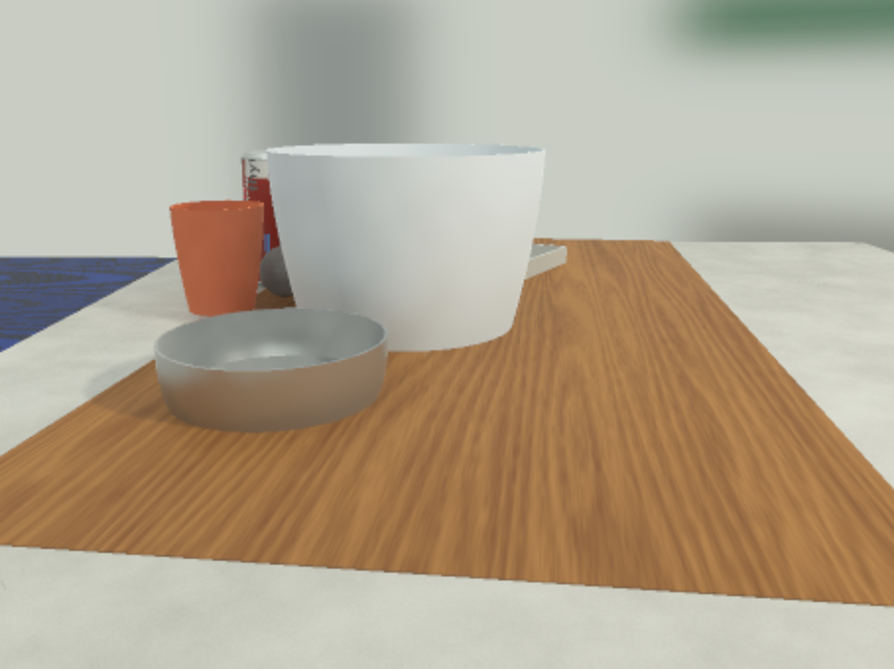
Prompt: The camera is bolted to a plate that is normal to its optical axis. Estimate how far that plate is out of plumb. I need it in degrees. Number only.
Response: 16

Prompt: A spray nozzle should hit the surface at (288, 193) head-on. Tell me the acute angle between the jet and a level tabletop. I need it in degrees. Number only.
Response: 7

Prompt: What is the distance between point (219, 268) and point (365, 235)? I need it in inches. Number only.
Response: 6

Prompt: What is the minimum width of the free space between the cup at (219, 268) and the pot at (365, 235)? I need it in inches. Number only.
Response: 1

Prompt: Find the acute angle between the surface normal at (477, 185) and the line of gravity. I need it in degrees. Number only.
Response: 85

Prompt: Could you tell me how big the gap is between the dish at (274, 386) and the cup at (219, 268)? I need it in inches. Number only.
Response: 4

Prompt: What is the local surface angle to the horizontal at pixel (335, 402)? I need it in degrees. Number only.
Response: 79

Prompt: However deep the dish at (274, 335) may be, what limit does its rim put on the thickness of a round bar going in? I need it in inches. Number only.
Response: 4

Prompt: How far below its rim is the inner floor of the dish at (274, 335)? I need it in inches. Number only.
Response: 1

